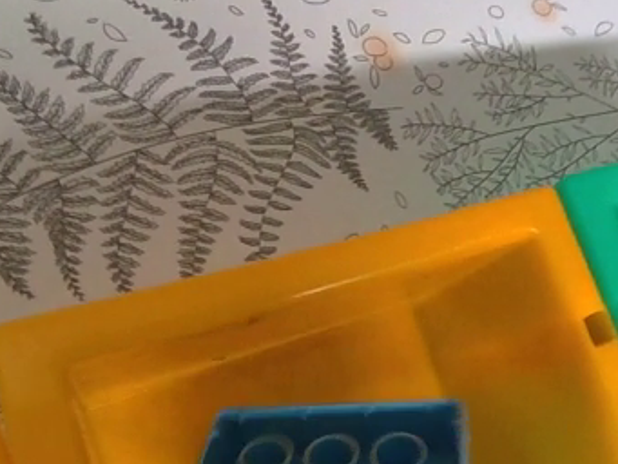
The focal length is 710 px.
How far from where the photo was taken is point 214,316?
13.1 centimetres

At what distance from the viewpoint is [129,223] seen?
0.213 metres

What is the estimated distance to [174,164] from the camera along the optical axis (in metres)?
0.221

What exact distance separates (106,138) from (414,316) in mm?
107

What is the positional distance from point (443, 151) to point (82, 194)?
11.8cm

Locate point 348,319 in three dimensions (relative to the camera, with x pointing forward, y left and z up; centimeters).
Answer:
(21.3, -1.2, -2.7)

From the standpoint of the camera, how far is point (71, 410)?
4.77 inches

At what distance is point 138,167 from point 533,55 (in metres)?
0.155

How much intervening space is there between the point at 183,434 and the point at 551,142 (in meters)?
0.166

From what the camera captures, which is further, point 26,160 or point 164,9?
point 164,9

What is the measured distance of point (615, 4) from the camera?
0.947ft

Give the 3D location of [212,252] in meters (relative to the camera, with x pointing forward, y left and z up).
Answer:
(0.216, 0.028, -0.006)

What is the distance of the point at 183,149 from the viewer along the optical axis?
223 millimetres

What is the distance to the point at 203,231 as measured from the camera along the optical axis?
217 millimetres

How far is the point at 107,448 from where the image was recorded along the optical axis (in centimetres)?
18.9

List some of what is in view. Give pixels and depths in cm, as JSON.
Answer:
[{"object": "orange bin", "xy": [303, 287], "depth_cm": 13.7}]

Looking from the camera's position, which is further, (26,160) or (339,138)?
(339,138)
